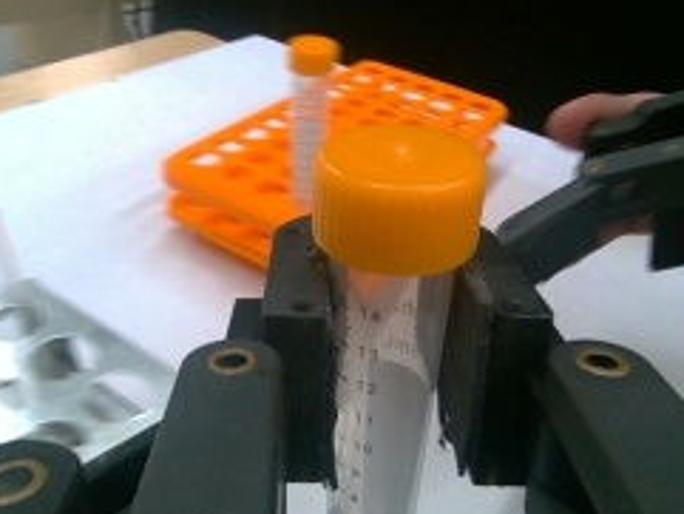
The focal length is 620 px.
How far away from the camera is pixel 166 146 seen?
0.438m

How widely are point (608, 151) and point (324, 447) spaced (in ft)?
0.525

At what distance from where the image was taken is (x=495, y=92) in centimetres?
115.6

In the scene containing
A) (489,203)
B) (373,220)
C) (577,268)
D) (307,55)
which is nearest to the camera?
(373,220)

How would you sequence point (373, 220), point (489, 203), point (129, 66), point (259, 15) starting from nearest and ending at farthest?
point (373, 220), point (489, 203), point (129, 66), point (259, 15)

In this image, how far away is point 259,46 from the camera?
62.6 centimetres

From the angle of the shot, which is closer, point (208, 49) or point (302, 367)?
point (302, 367)

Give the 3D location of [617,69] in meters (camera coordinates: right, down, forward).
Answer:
(0.446, -0.304, 1.018)

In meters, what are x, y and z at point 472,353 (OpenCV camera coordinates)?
(0.017, 0.013, 0.082)

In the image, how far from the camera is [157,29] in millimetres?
1472

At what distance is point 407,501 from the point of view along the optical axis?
0.319 ft

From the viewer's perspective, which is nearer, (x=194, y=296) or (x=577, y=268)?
(x=194, y=296)

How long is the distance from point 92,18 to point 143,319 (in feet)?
5.809

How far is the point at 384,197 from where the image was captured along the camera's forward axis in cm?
7.5

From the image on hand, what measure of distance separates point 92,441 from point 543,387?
0.124 m

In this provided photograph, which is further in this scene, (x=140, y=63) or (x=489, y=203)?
(x=140, y=63)

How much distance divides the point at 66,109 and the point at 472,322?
18.03 inches

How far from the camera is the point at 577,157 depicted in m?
0.517

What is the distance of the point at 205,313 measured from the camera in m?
0.308

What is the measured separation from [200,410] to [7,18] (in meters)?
1.885

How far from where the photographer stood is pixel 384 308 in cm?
8.2

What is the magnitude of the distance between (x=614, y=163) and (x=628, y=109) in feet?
0.126

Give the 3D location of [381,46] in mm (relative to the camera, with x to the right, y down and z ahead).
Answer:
(80, -433, 1275)
